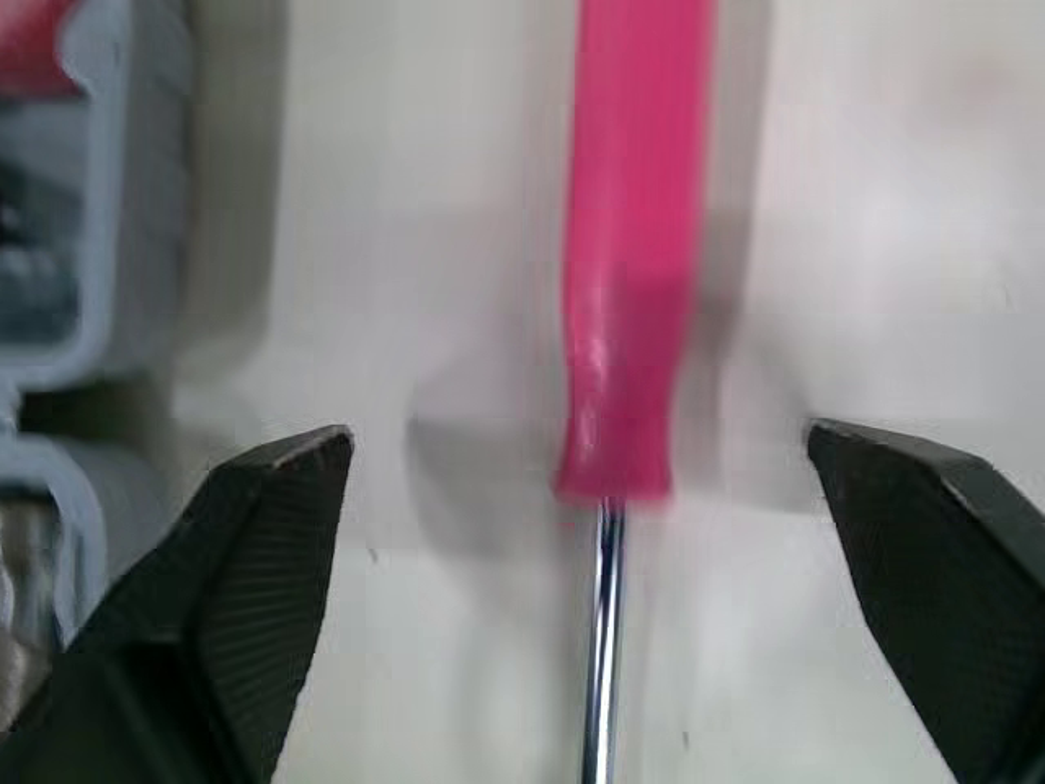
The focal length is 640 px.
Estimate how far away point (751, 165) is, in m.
0.10
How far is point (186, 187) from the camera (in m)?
0.12
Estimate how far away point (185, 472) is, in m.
0.12
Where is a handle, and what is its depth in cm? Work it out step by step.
Location: (629, 296)
Edges: (565, 246), (694, 254)
Size in pixels = sqrt((694 - 565)**2 + (254 - 246)**2) = 129 px
True size ~ 1.9 cm
Distance from the camera = focal length * true size / size in pixels = 640 * 1.9 / 129 = 9.4 cm
